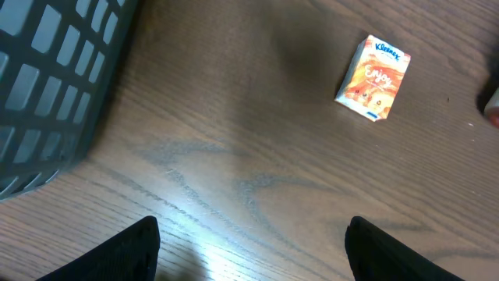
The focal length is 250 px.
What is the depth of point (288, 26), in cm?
28.0
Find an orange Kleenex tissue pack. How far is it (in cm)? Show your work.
Location: (380, 62)
Edge pixels: (359, 113), (389, 44)
Span in the image = √((389 - 359)² + (113 - 44)²) = 75 px
Actual span ≈ 7.5 cm
Distance from the camera = focal length · actual span / span in the image = 250 · 7.5 / 75 = 25.0 cm
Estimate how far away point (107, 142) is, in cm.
25.7
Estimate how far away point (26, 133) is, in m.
0.152
